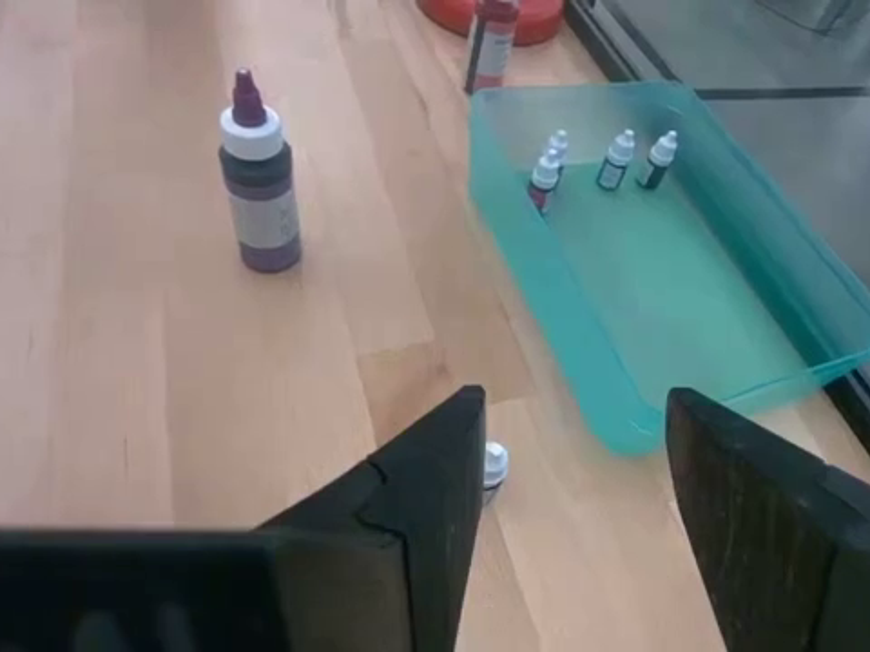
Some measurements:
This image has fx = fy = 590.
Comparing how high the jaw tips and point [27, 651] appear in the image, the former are higher.
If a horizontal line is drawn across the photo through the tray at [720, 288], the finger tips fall below it.
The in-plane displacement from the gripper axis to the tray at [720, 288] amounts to 13 cm to the right and 7 cm down.
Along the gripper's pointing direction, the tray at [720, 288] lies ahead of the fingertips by 31 cm.
